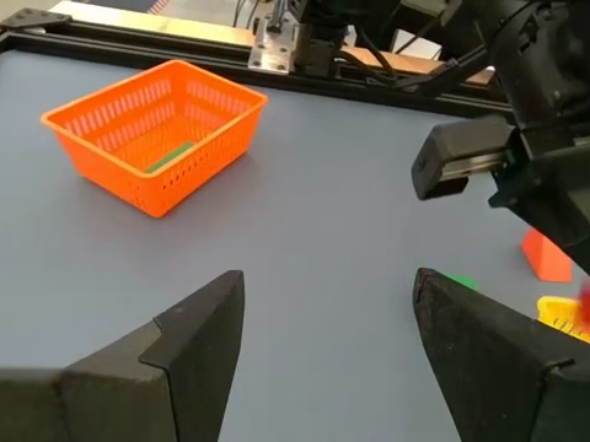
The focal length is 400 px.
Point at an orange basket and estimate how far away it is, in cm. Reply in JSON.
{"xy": [156, 133], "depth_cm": 39.2}
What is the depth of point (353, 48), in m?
0.616
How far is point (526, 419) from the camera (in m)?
0.062
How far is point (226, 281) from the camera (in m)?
0.097
